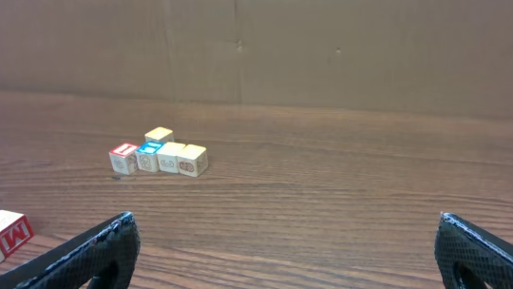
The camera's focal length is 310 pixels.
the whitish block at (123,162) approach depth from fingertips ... 28.0cm
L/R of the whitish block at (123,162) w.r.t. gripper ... left
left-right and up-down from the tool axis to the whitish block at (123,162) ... left: 22.1cm and down: 15.8cm
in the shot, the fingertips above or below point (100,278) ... above
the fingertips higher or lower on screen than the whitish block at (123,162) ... lower
